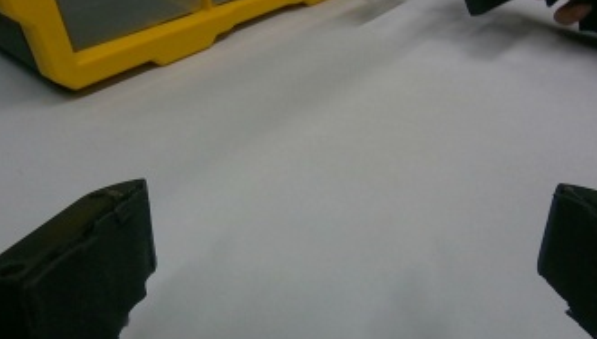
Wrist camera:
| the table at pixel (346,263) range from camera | 0.178 metres |
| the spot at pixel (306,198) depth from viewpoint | 0.207 metres |
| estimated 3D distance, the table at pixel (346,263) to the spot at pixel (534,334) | 0.083 metres |
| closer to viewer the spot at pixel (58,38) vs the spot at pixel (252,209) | the spot at pixel (252,209) |
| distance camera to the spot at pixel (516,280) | 0.176 metres |
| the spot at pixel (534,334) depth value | 0.157 metres |
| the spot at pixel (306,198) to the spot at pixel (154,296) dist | 0.087 metres |
